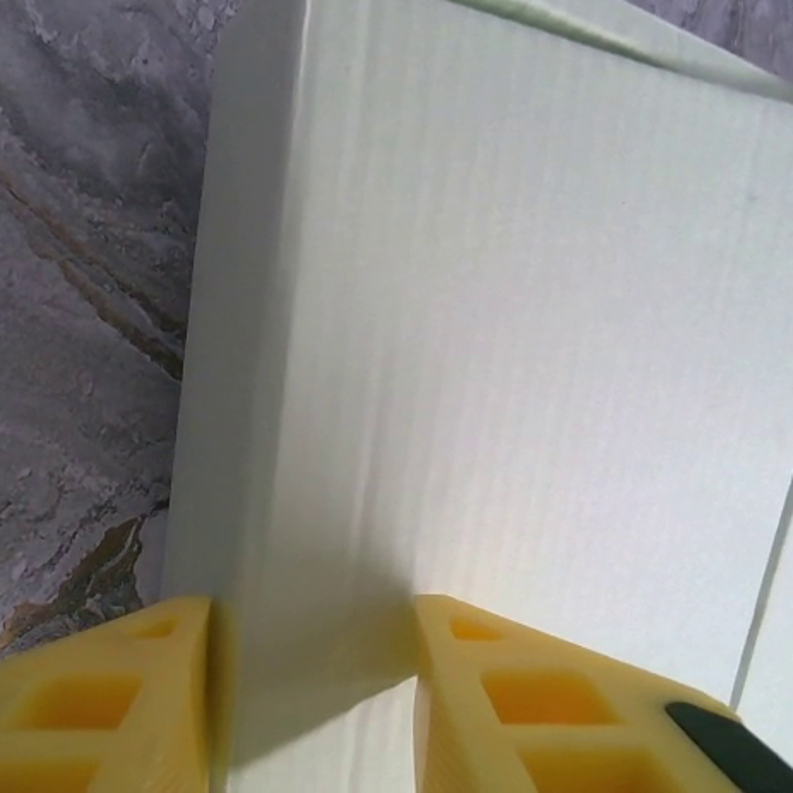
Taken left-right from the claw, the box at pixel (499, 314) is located 2.5 cm right.
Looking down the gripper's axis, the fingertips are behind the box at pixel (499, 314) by 1.8 cm.
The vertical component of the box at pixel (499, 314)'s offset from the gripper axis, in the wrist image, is 4.1 cm up.
